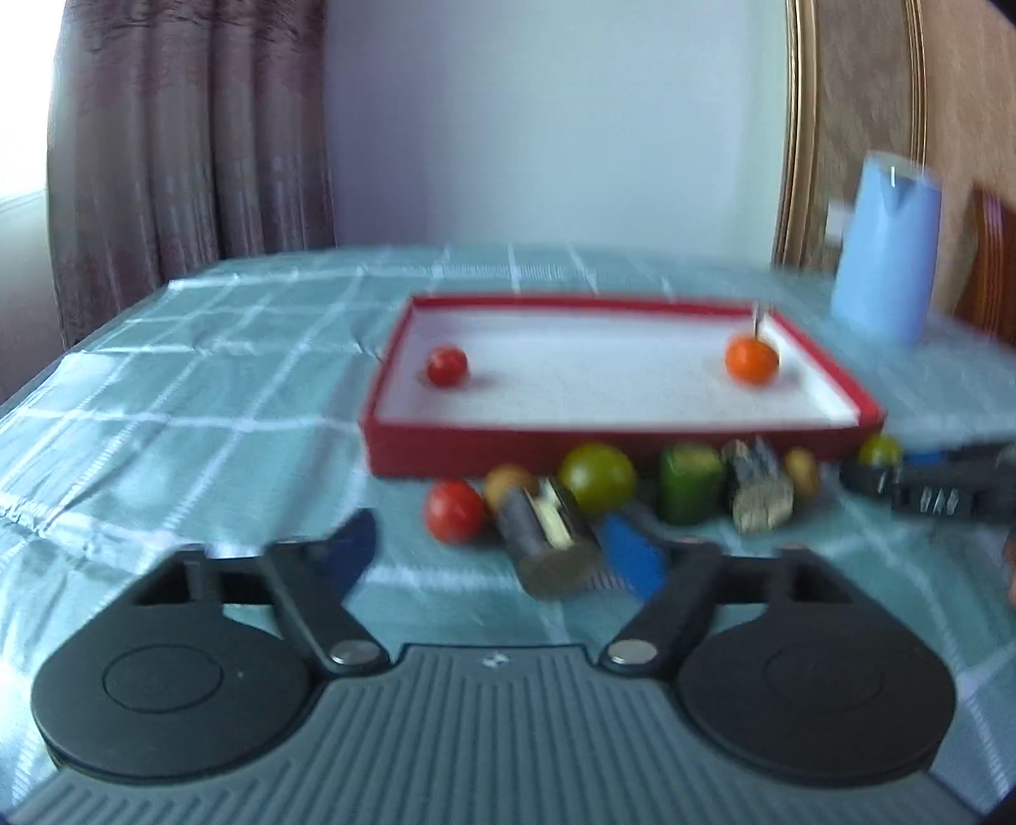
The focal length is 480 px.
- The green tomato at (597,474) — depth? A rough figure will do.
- Approximately 8 inches.
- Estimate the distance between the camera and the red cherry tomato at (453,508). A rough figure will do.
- Approximately 8 inches.
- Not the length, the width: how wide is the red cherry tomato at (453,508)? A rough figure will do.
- Approximately 1 inch.
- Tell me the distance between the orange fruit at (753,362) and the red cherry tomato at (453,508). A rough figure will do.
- Approximately 10 inches.
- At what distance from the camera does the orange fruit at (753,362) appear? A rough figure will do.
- Approximately 12 inches.
